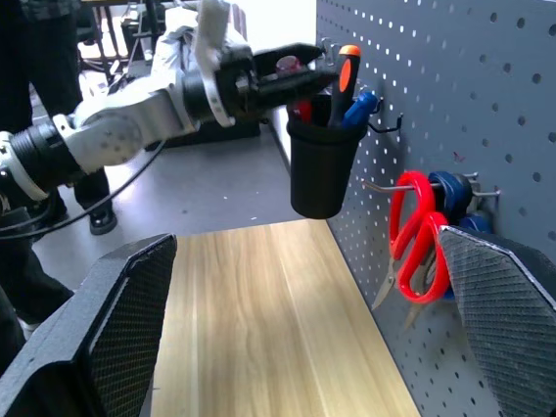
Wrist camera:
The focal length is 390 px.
Distance between the spot at pixel (x=254, y=345) and the spot at pixel (x=159, y=115) please
Options: 11.8 inches | 21.2 inches | 38.0 inches
Answer: 11.8 inches
camera to the spot at pixel (x=254, y=345) distance pls
Options: 19.2 inches | 74.4 inches | 37.8 inches
Answer: 19.2 inches
At what distance from the camera does the spot at pixel (x=542, y=220) appear?
Options: 3.2 inches | 8.6 inches | 1.9 inches | 5.2 inches
Answer: 8.6 inches
Roughly how far is the spot at pixel (x=457, y=108) from the spot at pixel (x=386, y=233) in the actual scene?
Options: 7.4 inches | 4.7 inches
Answer: 7.4 inches
Which one is deeper in the image, the spot at pixel (x=205, y=348) or the spot at pixel (x=457, y=108)?
Options: the spot at pixel (x=205, y=348) | the spot at pixel (x=457, y=108)
Answer: the spot at pixel (x=205, y=348)
Straight-line distance, the spot at pixel (x=205, y=348) to the spot at pixel (x=542, y=220)?
Options: 10.6 inches | 15.7 inches
Answer: 15.7 inches
